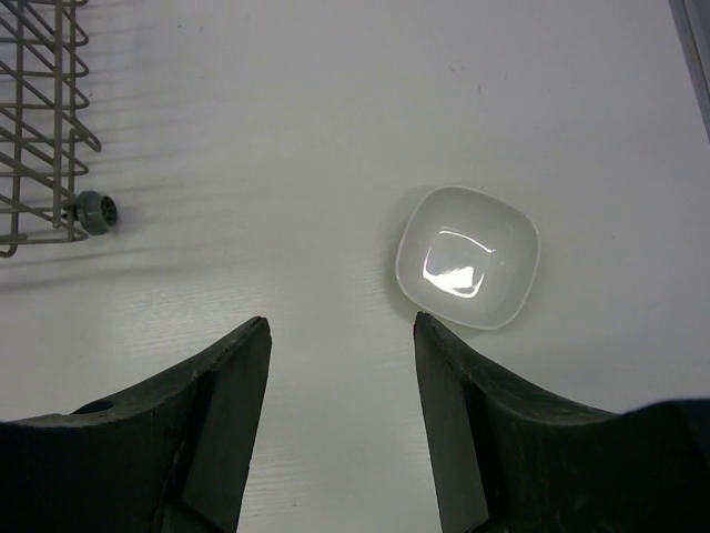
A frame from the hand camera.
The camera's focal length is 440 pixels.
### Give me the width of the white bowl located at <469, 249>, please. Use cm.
Roughly 11.4 cm.

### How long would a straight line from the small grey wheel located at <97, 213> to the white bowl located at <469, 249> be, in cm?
Roughly 30.3 cm.

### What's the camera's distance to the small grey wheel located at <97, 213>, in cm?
Roughly 34.1 cm.

